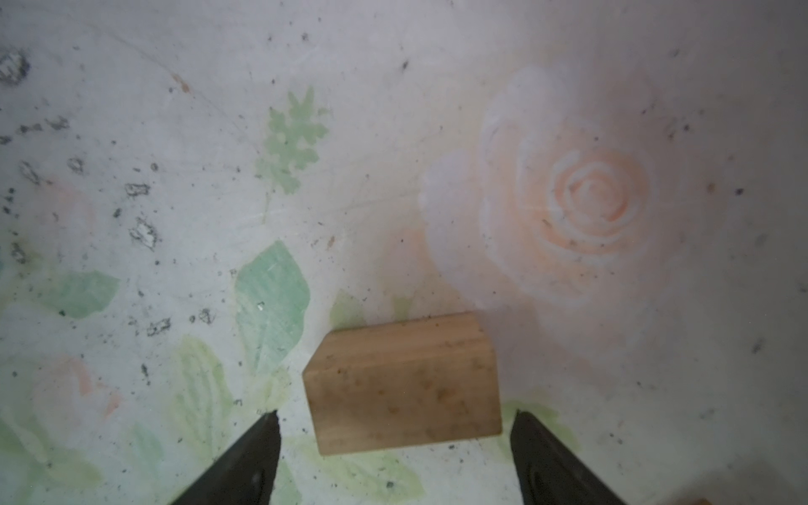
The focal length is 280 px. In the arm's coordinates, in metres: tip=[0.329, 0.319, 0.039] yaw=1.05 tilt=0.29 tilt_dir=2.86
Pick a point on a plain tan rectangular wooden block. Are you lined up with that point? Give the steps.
Plain tan rectangular wooden block: at (400, 383)
Going straight down, the gripper lands at: (393, 428)
Gap right in the picture ≈ 0.001 m
Gap up in the picture ≈ 0.016 m
Picture right, in the arm's axes = (cos(yaw), sin(yaw)) = (cos(1.05), sin(1.05)) = (0.498, 0.867)
Picture up, in the arm's axes = (-sin(yaw), cos(yaw)) = (-0.867, 0.498)
Move = gap right × picture right + gap up × picture up = 0.001 × (0.498, 0.867) + 0.016 × (-0.867, 0.498) = (-0.013, 0.009) m
Target = tip + move = (0.329, 0.319) + (-0.013, 0.009) = (0.316, 0.328) m
Length of the move = √((-0.013)² + 0.009²) = 0.016 m
Lined up (within 0.02 m)? 0.016 < 0.02, so yes
